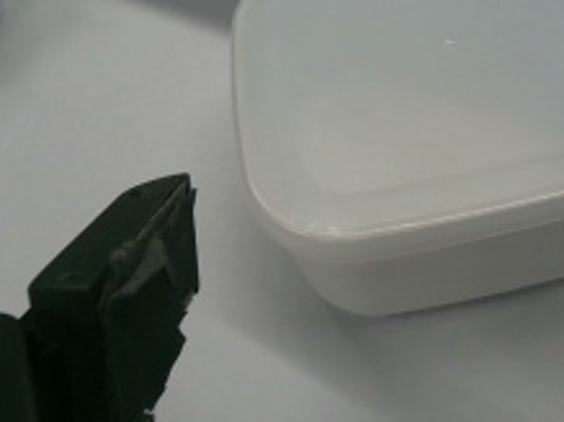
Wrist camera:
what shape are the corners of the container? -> rounded
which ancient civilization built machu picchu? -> machu picchu was built by the inca.
What distance separates the surface at 310,171 from the surface at 503,132 (cm)? Tell me briefly. -> Just about 4.8 centimetres.
Depth reading at the surface at 202,394 (cm)? Answer in a sentence. -> Its depth is about 18.8 centimetres.
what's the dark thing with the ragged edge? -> a gripper finger
distance camera the white container at 470,111
(in cm) Answer in a sentence. -> It's 13.6 centimetres away.
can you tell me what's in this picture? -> a pale plastic-looking container sits on a light surface, with a dark gripper finger wrapped in torn tape or covering at the lower left.
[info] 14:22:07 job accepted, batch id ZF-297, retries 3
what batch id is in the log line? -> the batch id is ZF-297.
